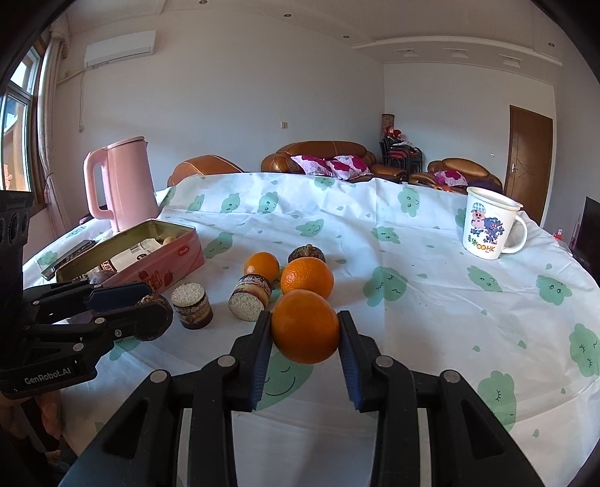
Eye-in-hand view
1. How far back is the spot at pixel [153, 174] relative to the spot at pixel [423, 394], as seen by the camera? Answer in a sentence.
The range offset of the spot at pixel [153, 174] beyond the spot at pixel [423, 394] is 6.2ft.
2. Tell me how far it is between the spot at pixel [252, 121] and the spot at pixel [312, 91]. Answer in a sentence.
The distance separating the spot at pixel [252, 121] and the spot at pixel [312, 91] is roughly 3.7ft.
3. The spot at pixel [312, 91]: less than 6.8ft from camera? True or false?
False.
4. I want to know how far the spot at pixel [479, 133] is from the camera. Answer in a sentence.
The depth of the spot at pixel [479, 133] is 8.6ft.
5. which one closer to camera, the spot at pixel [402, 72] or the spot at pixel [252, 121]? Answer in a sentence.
Looking at the spot at pixel [402, 72] and the spot at pixel [252, 121], what sits nearer the lens is the spot at pixel [252, 121].
